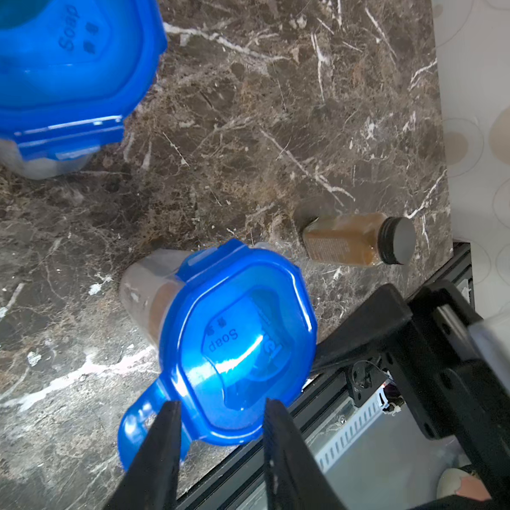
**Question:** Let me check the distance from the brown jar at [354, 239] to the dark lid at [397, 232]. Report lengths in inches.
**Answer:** I'd say 1.5 in.

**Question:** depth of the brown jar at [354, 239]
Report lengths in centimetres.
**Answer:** I'd say 28.7 cm.

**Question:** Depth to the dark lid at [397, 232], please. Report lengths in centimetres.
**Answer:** The camera is 26.0 cm from the dark lid at [397, 232].

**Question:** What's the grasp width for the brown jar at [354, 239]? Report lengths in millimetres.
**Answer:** 49 mm

